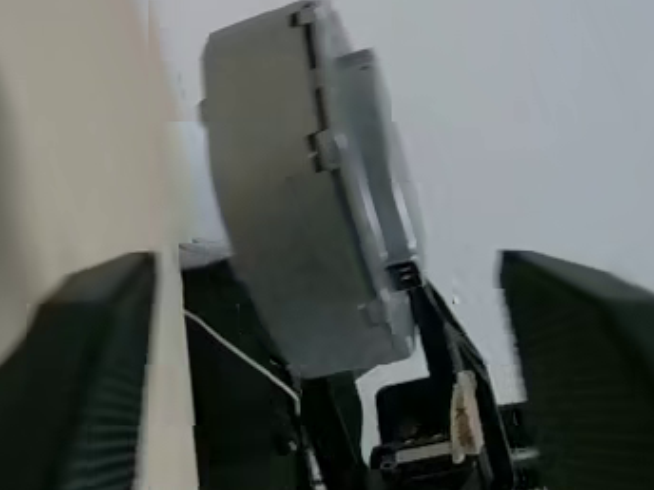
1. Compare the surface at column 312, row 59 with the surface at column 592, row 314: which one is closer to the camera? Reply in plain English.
Going with the surface at column 592, row 314.
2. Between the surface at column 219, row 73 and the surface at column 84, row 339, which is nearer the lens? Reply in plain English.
The surface at column 84, row 339 sits closer.
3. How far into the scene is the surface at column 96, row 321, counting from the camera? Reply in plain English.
Looks like 76 mm.
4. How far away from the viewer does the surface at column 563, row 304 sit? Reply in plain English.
Somewhere near 88 mm.
